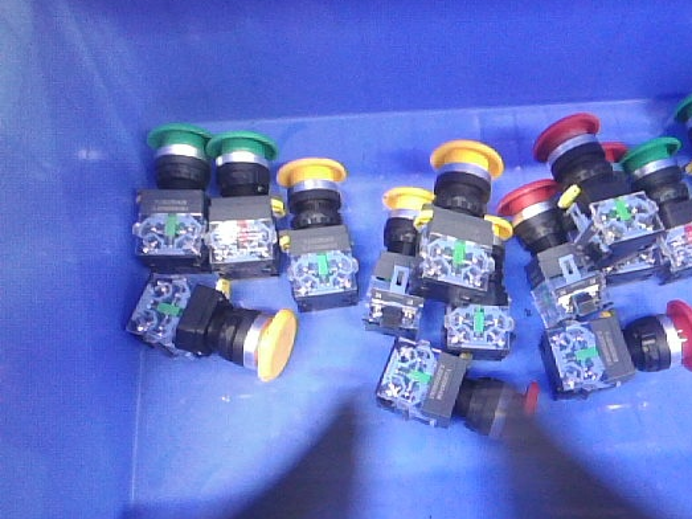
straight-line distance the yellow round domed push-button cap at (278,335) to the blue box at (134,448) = 91 mm
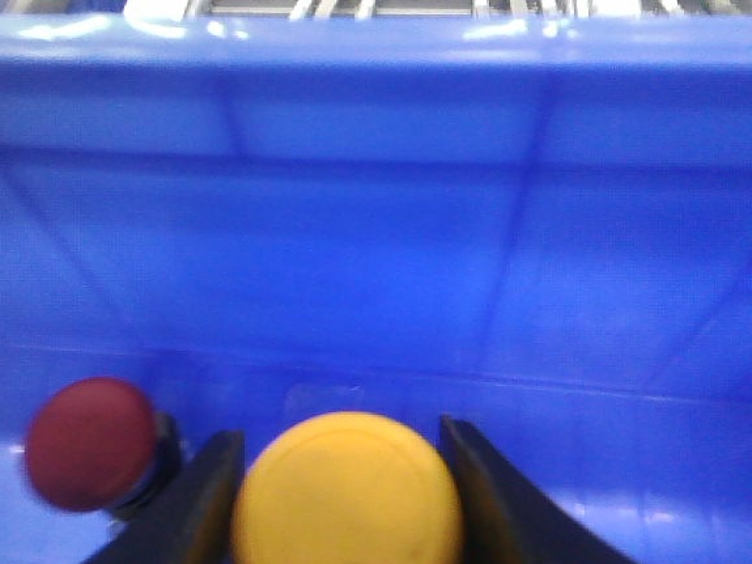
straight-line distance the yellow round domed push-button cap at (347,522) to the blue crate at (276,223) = 103 mm
